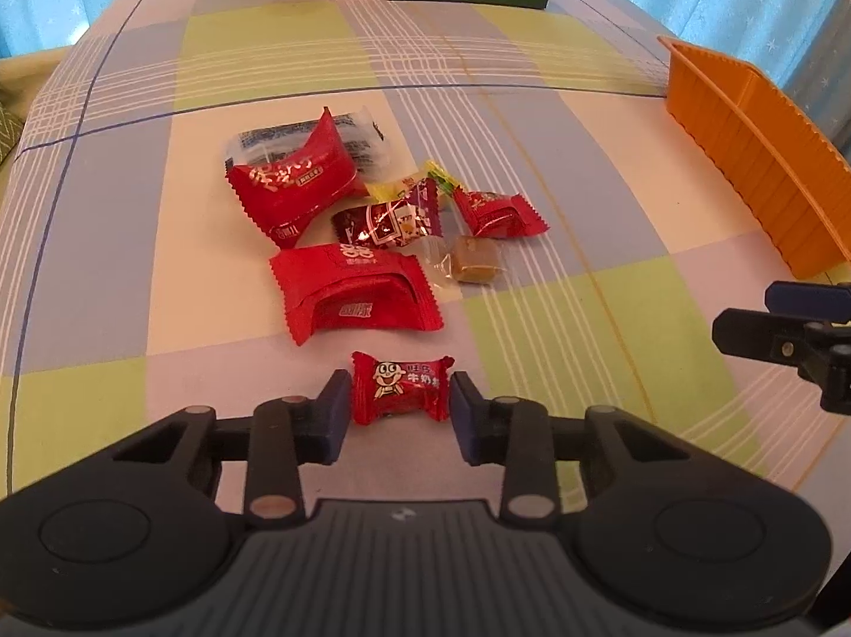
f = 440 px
### Find which of the small red candy at x=497, y=216 and the bigger red packet at x=333, y=285 lies farther from the camera.
1: the small red candy
2: the bigger red packet
1

### Need the bigger red packet at x=333, y=285's length.
1: 4.4 cm
2: 6.2 cm
2

### In the actual world, the bigger red packet at x=333, y=285 is how far from the small red candy at x=497, y=216?
1: 2.3 cm
2: 4.6 cm
3: 9.2 cm
3

### Tell me how wide the bigger red packet at x=333, y=285 is.
1: 3.4 cm
2: 5.1 cm
3: 2.3 cm
4: 1.6 cm
1

### How wide should I open the fingers to get around the small red candy at x=497, y=216?
1: 2.2 cm
2: 3.3 cm
1

